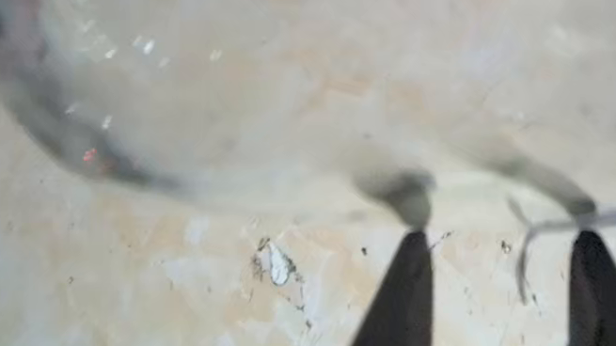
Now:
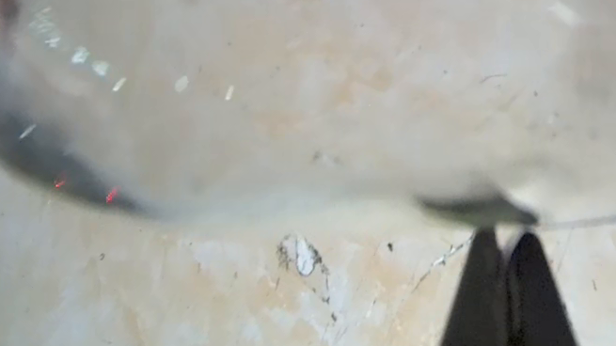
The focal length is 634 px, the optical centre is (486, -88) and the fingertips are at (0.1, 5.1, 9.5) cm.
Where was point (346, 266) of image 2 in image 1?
[321, 273]
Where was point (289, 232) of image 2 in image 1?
[265, 241]
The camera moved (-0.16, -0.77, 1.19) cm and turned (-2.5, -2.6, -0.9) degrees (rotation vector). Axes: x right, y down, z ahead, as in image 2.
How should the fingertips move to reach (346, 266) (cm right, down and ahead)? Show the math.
Same point in image 1: (321, 273)
Lens distortion: small
With the camera's turn undone = (321, 273) rotated by (2.5, 2.6, 0.9) degrees = (350, 231)
Parallax in y = 231 - 266 = -35 px
Pixels from centre = 231 - (-88) = 319 px
Depth = (focal length * move down - pixels from centre * move ahead) / parallax = (634 * (-0.77) - 319 * 1.19) / (-35) = (-488.18 - 379.61) / (-35) = -867.79 / (-35) = 24.8 cm
Right of the camera ~ -5.5 cm
Down from the camera ~ 13.0 cm
Offset = (right, down, depth) - fingertips = (-5.5, 13.0, 24.8) - (0.1, 5.1, 9.5) = (-5.6, 7.9, 15.3) cm
Between the fingers? no
